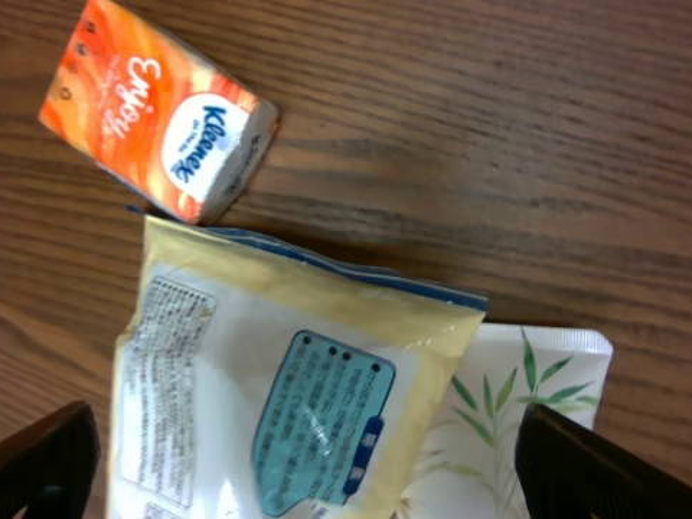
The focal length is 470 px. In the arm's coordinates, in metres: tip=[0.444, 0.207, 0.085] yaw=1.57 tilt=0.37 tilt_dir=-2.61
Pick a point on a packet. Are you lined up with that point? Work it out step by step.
Packet: pixel (169, 123)
Going straight down, the gripper lands at: (334, 356)
Gap right in the picture: about -0.059 m
Gap up in the picture: about 0.072 m
Picture right, in the arm's axes = (cos(yaw), sin(yaw)) = (cos(1.57), sin(1.57)) = (0.001, 1.000)
Picture up, in the arm's axes = (-sin(yaw), cos(yaw)) = (-1.000, 0.001)
Move = gap right * picture right + gap up * picture up = -0.059 * (0.001, 1.000) + 0.072 * (-1.000, 0.001) = (-0.072, -0.059) m
Goal = tip + move = (0.444, 0.207) + (-0.072, -0.059) = (0.372, 0.148) m
Length of the move = sqrt((-0.072)^2 + (-0.059)^2) = 0.093 m
Lined up (within 0.02 m)? 0.093 >= 0.02, so no
